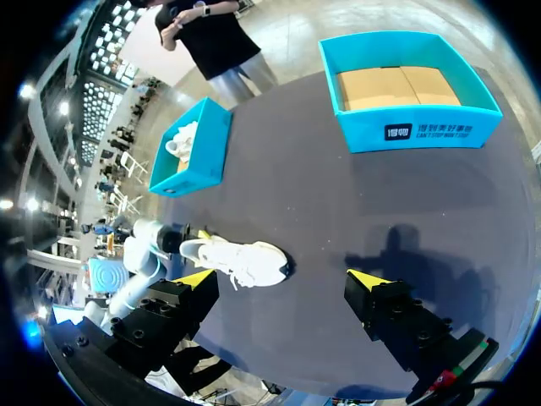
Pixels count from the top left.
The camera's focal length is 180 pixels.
### How far are point 181,246 and point 412,132 from each other?
A. 407 mm B. 277 mm C. 878 mm D. 598 mm
D

### Depth to point 204,213, please.
A. 1265 mm B. 585 mm
B

### Under 200 mm from the camera, point 233,189?
A. No B. Yes
A

### Which is nearest the camera out of point 412,132 and point 269,236?
A. point 269,236 B. point 412,132
B

### what depth is point 181,246 at
A. 192 mm B. 417 mm C. 89 mm D. 41 mm
B

### From this vantage point, how far off is point 190,194?
A. 164 mm B. 82 mm C. 327 mm D. 654 mm
D

